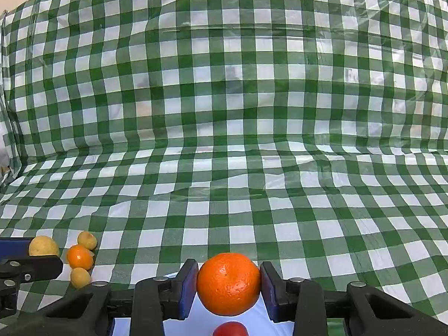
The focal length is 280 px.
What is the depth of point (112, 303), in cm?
8.4
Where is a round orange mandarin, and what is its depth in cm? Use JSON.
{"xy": [228, 284], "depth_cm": 12.7}
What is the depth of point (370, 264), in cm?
32.4
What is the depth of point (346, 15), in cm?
44.5
